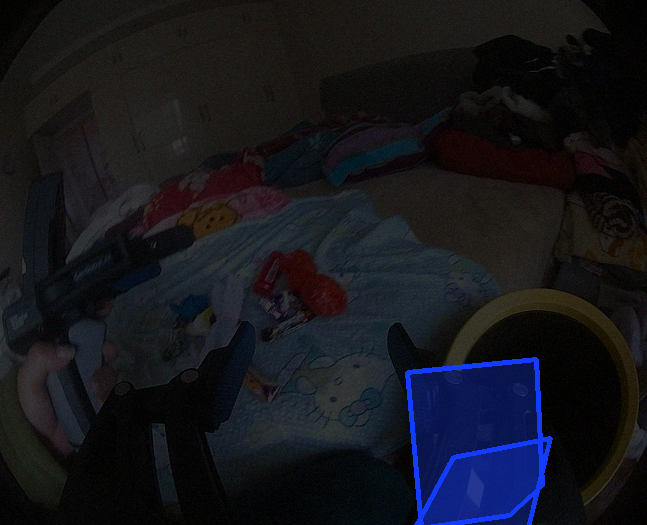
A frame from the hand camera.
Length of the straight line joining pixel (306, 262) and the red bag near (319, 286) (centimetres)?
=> 10.0 centimetres.
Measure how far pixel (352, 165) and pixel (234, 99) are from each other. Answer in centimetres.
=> 247.8 centimetres.
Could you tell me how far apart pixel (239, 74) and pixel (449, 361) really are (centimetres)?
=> 322.4 centimetres.
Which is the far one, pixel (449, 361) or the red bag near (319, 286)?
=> The red bag near (319, 286).
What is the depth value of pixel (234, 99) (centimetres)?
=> 227.9 centimetres.
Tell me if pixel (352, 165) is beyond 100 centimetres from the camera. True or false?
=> False.
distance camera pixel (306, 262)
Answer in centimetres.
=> 39.1 centimetres.
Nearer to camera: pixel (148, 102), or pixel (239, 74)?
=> Pixel (148, 102).
